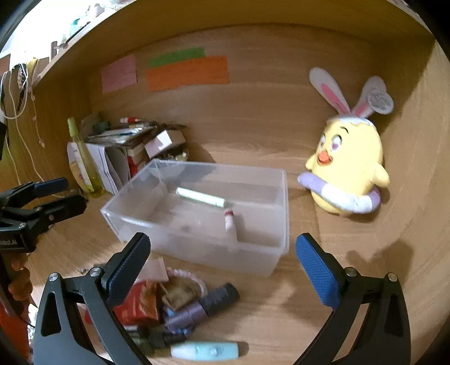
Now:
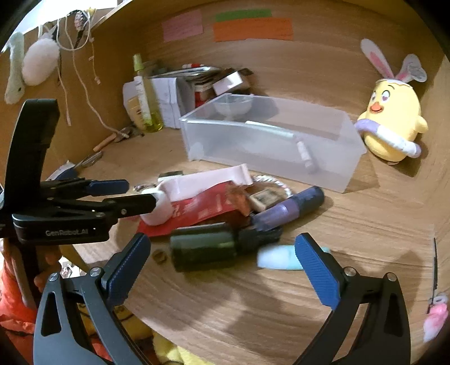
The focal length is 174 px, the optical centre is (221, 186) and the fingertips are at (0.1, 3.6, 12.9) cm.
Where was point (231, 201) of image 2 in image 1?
[143, 306]
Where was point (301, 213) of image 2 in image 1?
[210, 314]
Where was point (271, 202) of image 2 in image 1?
[182, 304]
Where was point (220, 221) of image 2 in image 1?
[135, 324]
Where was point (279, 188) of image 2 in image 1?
[194, 284]
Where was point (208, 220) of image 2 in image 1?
[127, 322]
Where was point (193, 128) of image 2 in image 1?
[115, 219]
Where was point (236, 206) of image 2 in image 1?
[146, 312]
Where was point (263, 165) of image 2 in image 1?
[183, 253]
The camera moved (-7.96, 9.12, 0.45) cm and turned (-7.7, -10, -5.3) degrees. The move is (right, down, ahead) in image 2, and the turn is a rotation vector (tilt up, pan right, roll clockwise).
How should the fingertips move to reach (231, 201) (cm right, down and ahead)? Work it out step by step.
In image 1: (143, 306)
Lens distortion: too large to triangulate
Estimated depth ≈ 16.9 cm
Right of the camera = (x - centre x) × depth / focal length = (231 - 221) × 16.9 / 174 = 1.0 cm
Down from the camera = (y - centre y) × depth / focal length = (201 - 186) × 16.9 / 174 = 1.5 cm
Offset = (right, down, depth) - fingertips = (1.0, 1.5, 16.9) - (0.1, 3.6, 12.9) = (0.9, -2.1, 4.0) cm
Between the fingers? no
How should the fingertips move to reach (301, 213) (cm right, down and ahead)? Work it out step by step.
In image 1: (210, 314)
Lens distortion: too large to triangulate
Estimated depth ≈ 16.6 cm
Right of the camera ≈ 8.3 cm
Down from the camera ≈ 2.8 cm
Offset = (right, down, depth) - fingertips = (8.3, 2.8, 16.6) - (0.1, 3.6, 12.9) = (8.2, -0.8, 3.7) cm
Between the fingers? no
